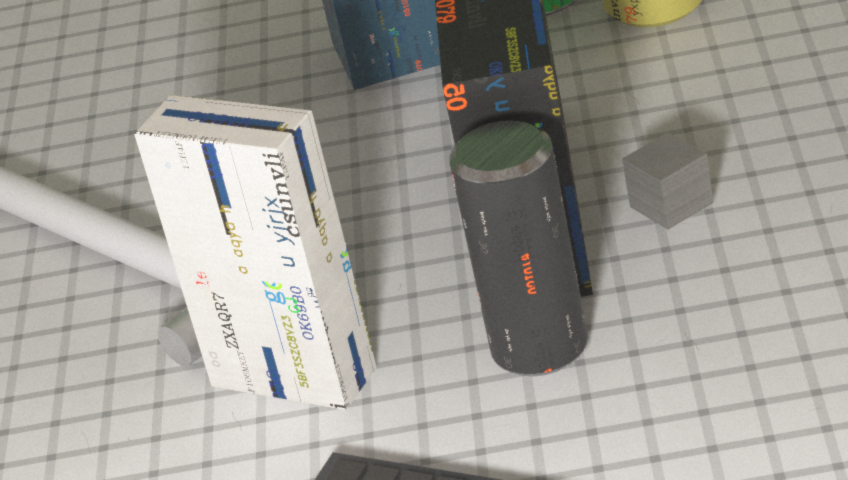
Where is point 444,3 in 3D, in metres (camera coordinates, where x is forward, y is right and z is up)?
(1.307, 0.011, 0.130)

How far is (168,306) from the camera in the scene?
138.6cm

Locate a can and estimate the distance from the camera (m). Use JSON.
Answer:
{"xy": [519, 247], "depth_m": 1.217}

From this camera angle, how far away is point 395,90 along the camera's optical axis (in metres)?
1.534

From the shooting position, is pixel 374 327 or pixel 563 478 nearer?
pixel 563 478

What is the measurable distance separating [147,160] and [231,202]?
0.164ft

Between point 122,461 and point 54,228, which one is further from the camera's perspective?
point 54,228

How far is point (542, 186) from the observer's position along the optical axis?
47.45 inches

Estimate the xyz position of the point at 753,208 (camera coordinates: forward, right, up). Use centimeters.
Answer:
(135.8, 18.7, 1.8)

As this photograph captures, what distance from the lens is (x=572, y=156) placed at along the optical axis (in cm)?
143.5

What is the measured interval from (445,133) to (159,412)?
28.5 cm

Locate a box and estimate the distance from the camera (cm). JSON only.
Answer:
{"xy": [258, 248], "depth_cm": 123.0}

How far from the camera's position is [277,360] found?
1277 millimetres

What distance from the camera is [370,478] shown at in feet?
3.946

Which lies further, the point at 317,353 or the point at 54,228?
the point at 54,228

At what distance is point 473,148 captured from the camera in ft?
3.986

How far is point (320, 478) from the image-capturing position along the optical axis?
3.985 ft

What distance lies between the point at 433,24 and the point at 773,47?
21.7cm

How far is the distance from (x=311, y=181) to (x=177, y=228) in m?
0.083
